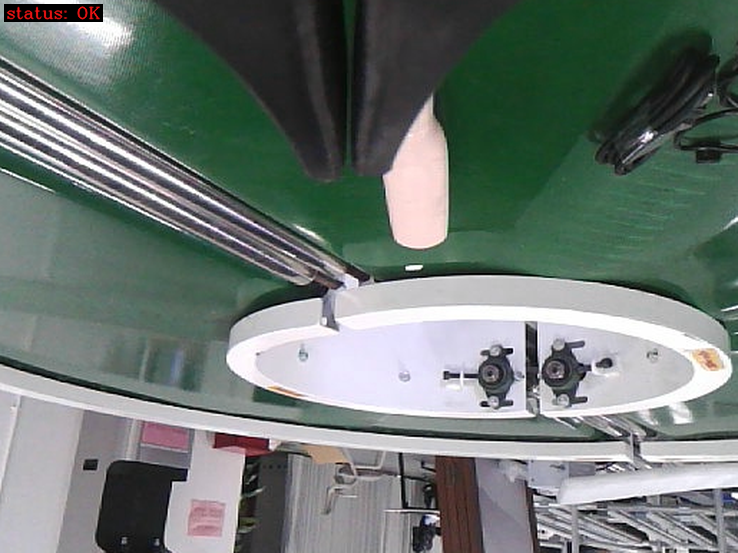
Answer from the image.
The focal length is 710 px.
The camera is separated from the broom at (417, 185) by 413 millimeters.
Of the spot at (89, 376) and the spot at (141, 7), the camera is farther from the spot at (89, 376).
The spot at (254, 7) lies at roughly 70 millimeters from the camera.
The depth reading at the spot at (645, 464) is 1908 millimeters.
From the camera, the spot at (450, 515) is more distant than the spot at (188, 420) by 534 millimeters.
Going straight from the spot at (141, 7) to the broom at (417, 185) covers 175 millimeters.
